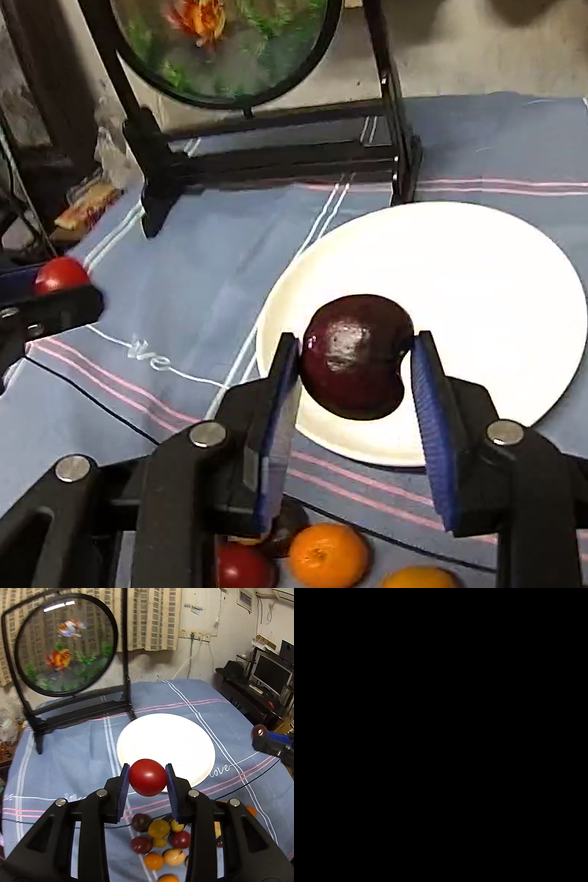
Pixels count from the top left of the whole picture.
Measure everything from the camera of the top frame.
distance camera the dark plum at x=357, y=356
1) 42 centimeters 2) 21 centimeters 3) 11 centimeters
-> 3)
